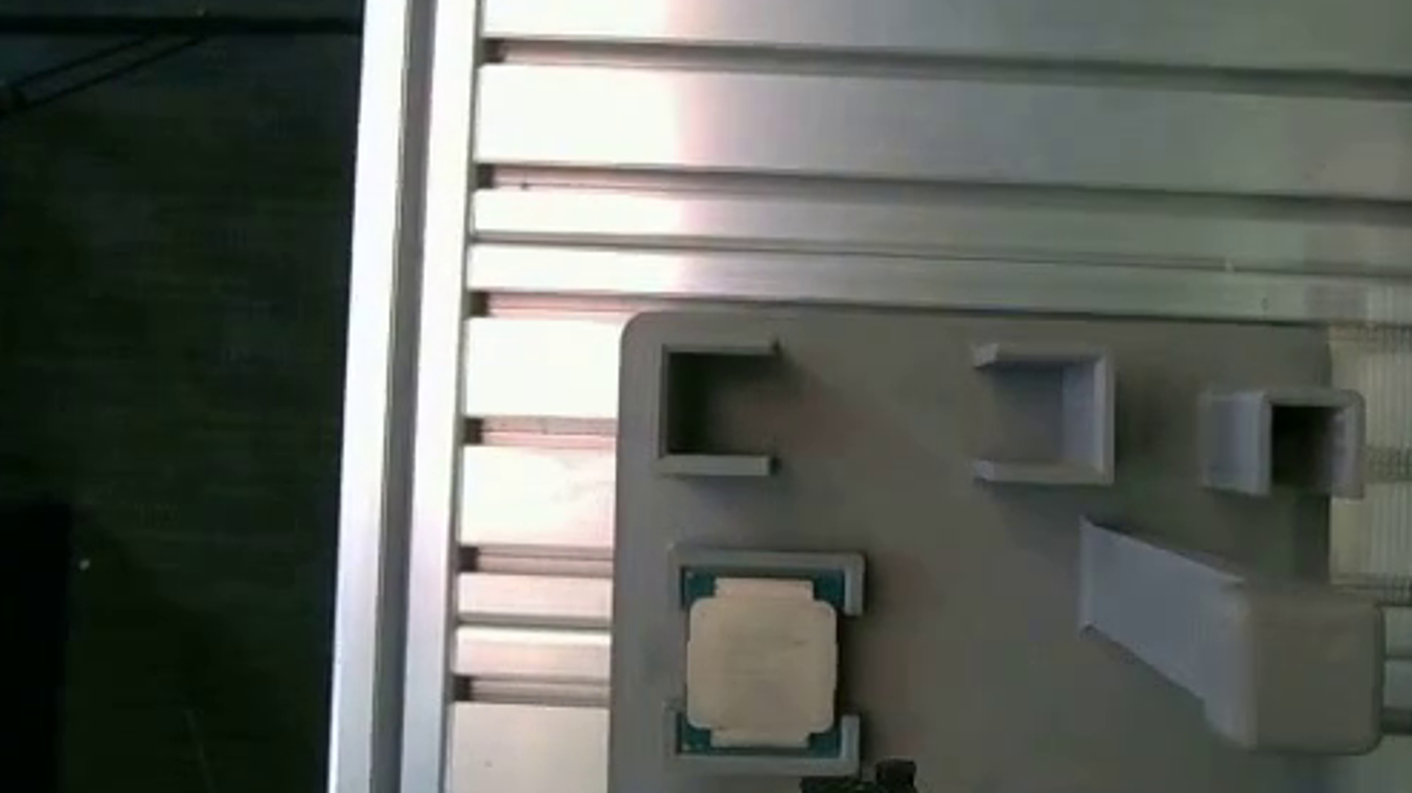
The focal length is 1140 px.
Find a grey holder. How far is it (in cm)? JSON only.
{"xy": [1278, 659], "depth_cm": 20.6}
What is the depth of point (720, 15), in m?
0.359
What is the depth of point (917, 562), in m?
0.346
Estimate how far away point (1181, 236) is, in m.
0.356
